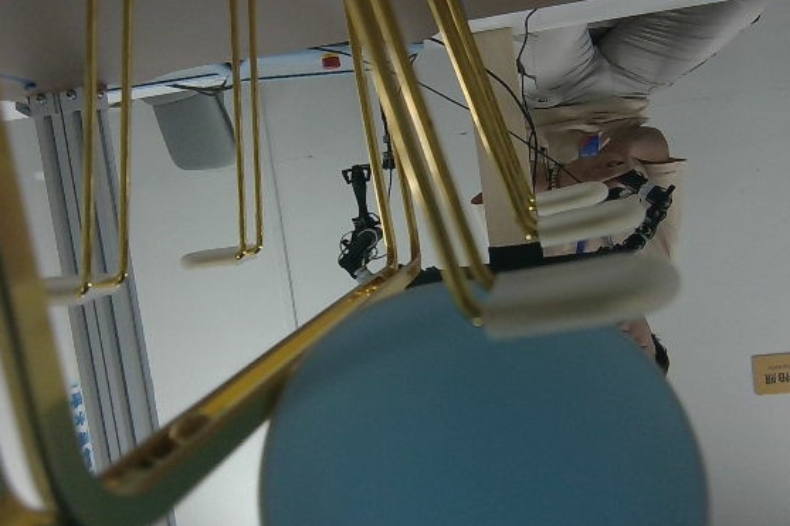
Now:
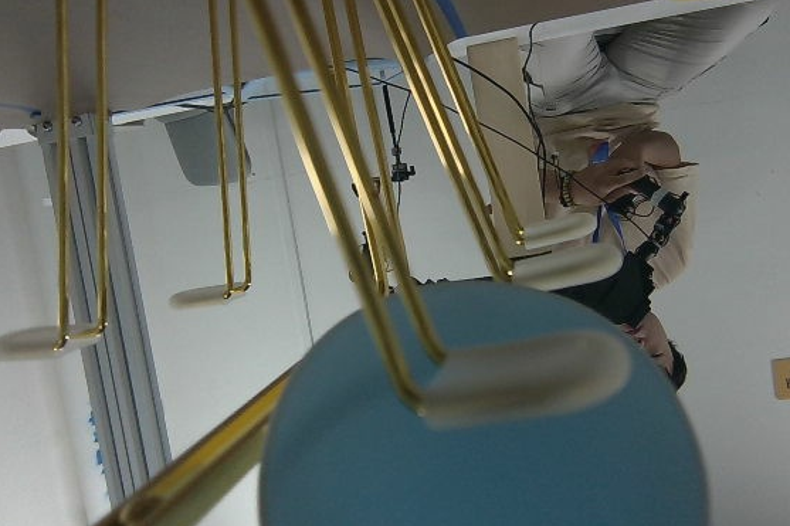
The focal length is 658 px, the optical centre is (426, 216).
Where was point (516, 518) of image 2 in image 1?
[544, 451]
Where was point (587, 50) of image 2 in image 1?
[580, 42]
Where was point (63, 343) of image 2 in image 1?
[84, 291]
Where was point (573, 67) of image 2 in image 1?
[566, 59]
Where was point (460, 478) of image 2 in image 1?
[490, 412]
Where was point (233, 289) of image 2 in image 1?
[245, 251]
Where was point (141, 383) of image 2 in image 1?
[131, 360]
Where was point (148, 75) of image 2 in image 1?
[147, 49]
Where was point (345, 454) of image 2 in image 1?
[379, 386]
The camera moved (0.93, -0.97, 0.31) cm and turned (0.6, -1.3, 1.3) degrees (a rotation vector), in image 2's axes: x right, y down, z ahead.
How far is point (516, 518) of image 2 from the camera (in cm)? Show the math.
In image 1: (544, 451)
Lens distortion: small
Corrected for the turn = (544, 451) rotated by (-0.6, 1.3, -1.3) degrees = (565, 457)
Shift in y = 457 - 518 = -61 px
Pixels from centre = 457 - 216 = 241 px
Depth = (focal length × move down - pixels from centre × move ahead) / shift = (658 × (-0.97) - 241 × 0.31) / (-61) = (-638.26 - 74.71) / (-61) = -712.97 / (-61) = 11.7 cm
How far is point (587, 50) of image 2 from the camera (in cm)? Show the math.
In image 1: (580, 42)
Lens distortion: small
Corrected for the turn = (580, 42) rotated by (-0.6, 1.3, -1.3) degrees = (591, 45)
Shift in y = 45 - 50 = -5 px, too small to triangulate
Depth by eye ≈ 140.3 cm
